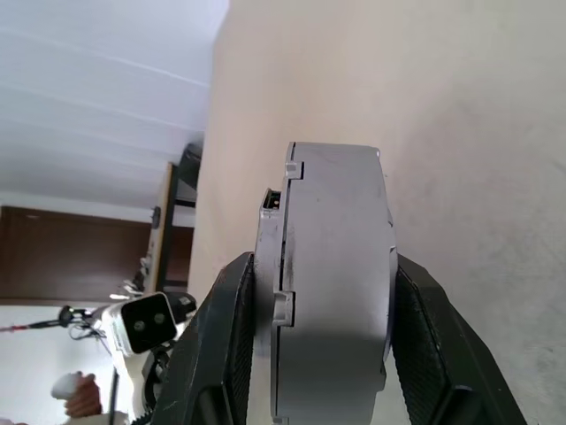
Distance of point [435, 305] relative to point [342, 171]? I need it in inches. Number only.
1.5
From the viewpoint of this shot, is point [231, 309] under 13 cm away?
Yes
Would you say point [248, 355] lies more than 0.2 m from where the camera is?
No
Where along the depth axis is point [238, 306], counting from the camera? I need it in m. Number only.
0.072
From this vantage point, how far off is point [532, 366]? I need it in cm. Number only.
10.2
